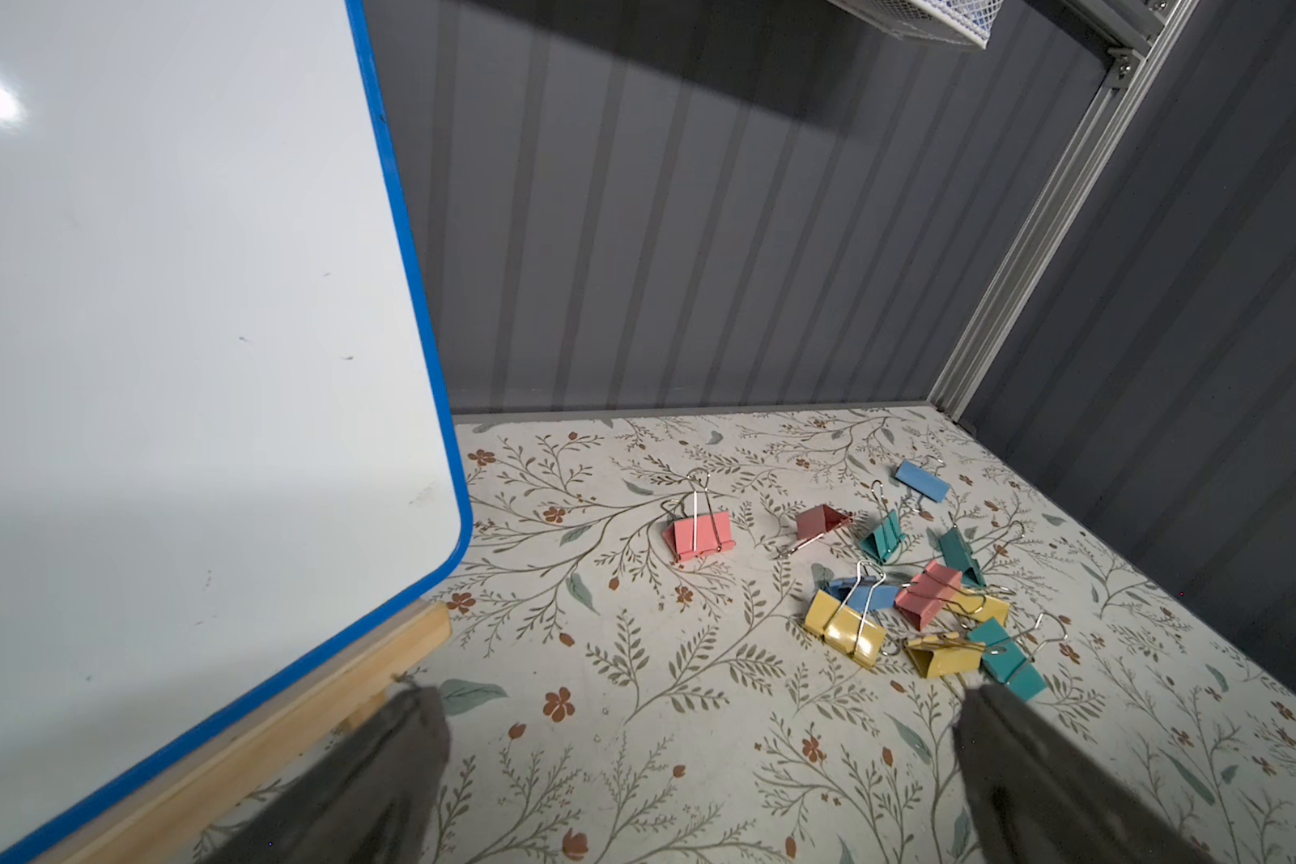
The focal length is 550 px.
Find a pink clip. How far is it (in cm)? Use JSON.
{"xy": [929, 593], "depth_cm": 40.5}
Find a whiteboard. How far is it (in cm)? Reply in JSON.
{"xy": [195, 495], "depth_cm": 15.4}
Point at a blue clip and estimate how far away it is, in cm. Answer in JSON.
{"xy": [907, 474], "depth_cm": 56.2}
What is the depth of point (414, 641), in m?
0.198
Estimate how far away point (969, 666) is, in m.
0.381
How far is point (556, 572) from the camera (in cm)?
35.2
